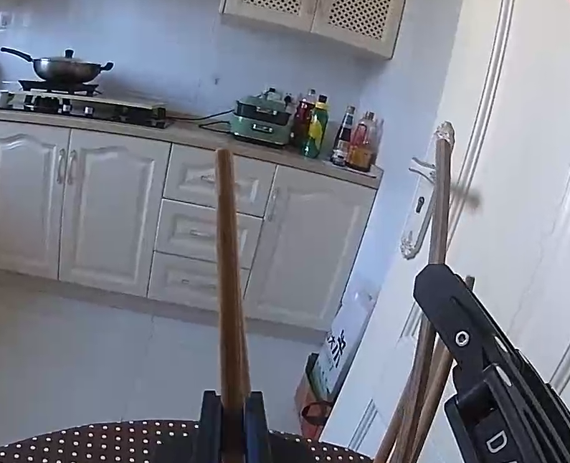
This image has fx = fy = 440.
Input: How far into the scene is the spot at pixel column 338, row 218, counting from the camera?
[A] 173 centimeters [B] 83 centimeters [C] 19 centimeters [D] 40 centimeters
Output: A
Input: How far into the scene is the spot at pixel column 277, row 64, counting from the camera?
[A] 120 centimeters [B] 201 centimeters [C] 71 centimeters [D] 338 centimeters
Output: B
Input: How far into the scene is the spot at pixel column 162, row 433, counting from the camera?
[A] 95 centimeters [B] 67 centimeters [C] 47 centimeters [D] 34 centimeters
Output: D
